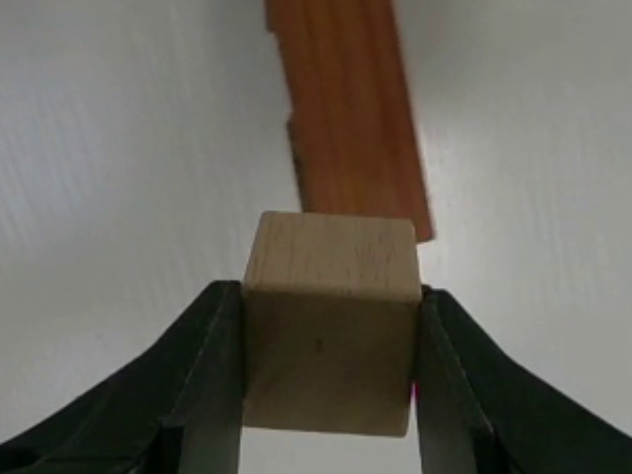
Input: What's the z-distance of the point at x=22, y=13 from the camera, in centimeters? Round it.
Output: 27 centimeters
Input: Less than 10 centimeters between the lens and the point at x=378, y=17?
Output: no
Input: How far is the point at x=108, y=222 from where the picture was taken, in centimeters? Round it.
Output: 30 centimeters
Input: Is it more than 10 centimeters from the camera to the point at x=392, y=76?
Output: yes
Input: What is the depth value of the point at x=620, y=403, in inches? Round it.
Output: 12 inches
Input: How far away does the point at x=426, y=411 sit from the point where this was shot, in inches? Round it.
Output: 5 inches
